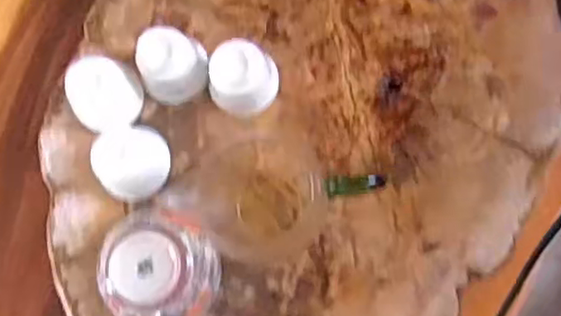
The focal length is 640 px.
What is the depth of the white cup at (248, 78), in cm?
45.0
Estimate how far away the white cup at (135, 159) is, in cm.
44.9
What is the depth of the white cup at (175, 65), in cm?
45.6
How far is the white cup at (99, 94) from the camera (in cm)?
45.4
